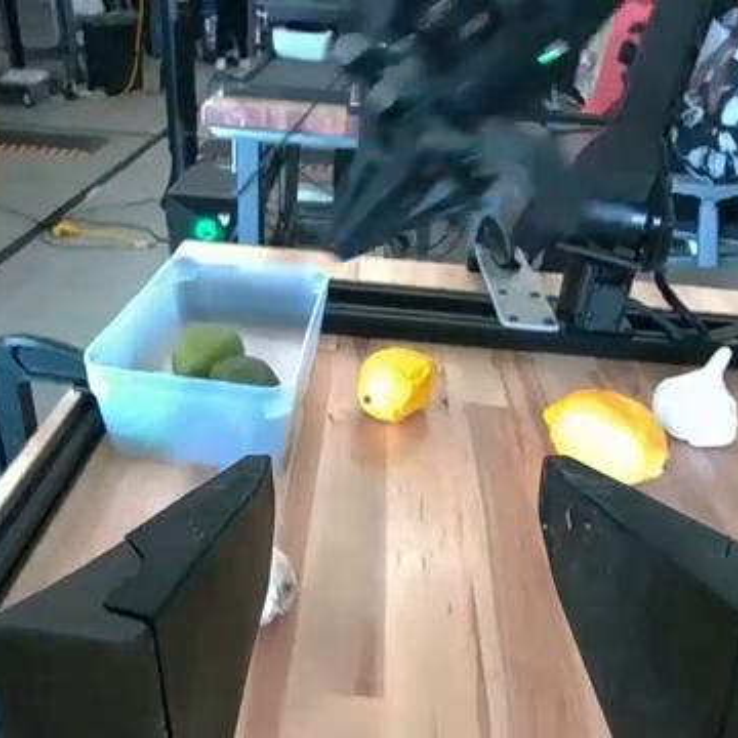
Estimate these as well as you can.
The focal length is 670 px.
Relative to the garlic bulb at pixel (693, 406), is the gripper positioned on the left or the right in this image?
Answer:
Left
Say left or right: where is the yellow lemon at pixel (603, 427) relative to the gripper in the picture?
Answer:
Right
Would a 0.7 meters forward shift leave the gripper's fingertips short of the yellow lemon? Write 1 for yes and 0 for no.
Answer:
0
